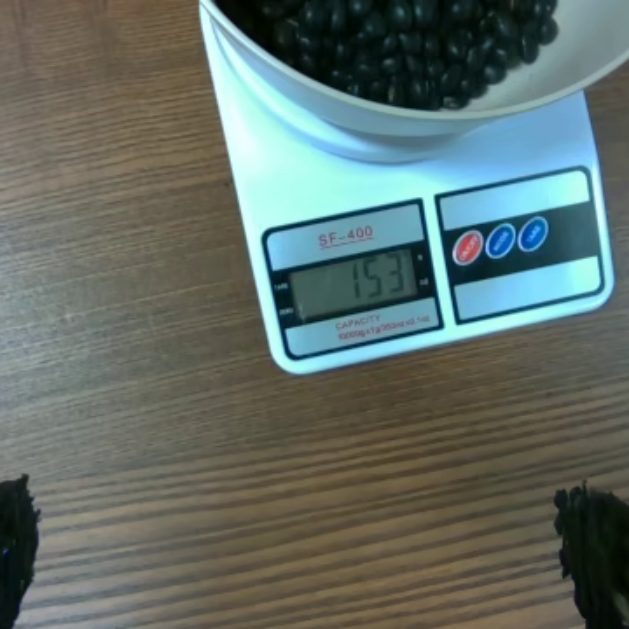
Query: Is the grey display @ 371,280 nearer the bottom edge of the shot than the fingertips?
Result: No.
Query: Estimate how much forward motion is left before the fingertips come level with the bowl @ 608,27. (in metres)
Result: About 0.132 m.
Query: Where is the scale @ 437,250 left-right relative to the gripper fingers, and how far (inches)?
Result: 2.1 in to the right.
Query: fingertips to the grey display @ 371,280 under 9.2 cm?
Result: No.
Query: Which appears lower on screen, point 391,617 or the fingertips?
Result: Point 391,617.
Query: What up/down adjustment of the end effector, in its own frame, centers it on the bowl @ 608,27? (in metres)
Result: 0.076 m up.
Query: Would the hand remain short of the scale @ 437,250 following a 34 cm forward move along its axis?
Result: No.
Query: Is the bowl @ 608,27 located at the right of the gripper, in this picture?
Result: Yes.
